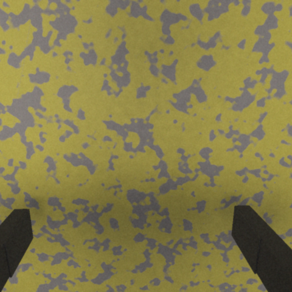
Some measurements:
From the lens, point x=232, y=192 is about 14 centimeters away.
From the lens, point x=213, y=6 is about 11 centimeters away.
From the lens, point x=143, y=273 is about 15 centimeters away.
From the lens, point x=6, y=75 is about 12 centimeters away.
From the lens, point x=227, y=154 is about 13 centimeters away.
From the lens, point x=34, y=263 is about 15 centimeters away.
